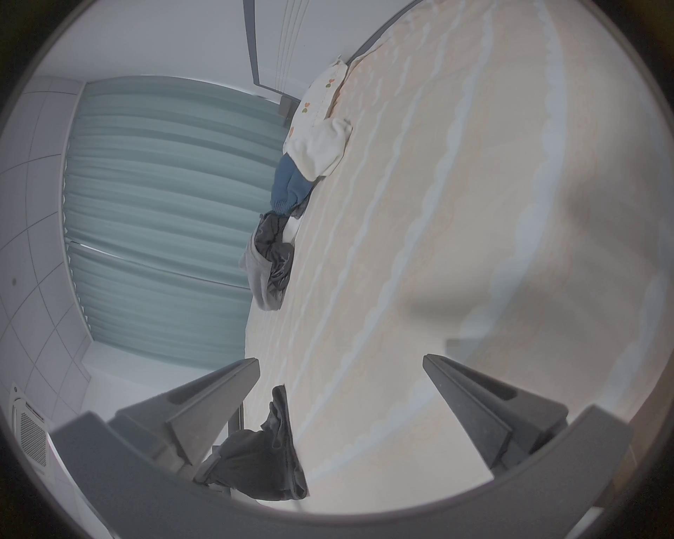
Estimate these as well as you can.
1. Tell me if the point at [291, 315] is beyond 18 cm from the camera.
yes
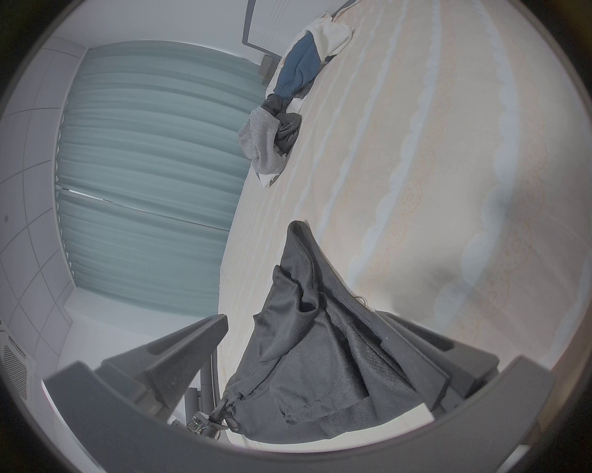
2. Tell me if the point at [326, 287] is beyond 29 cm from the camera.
no
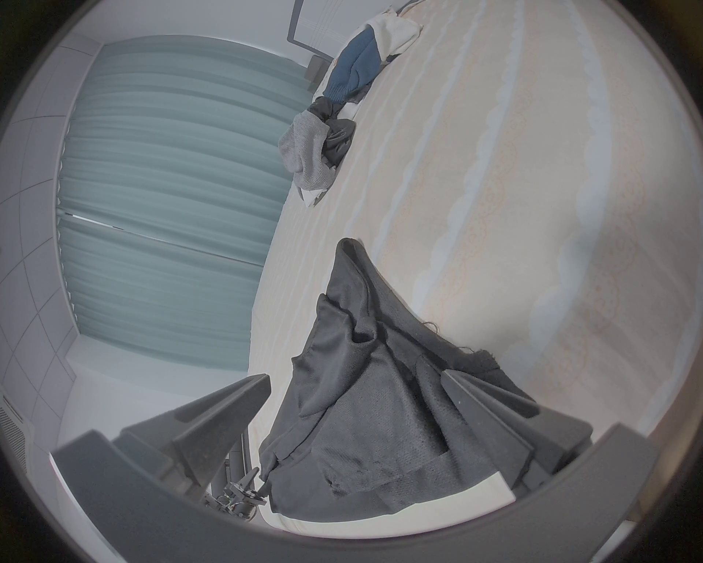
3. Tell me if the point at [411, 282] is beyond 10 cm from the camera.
yes
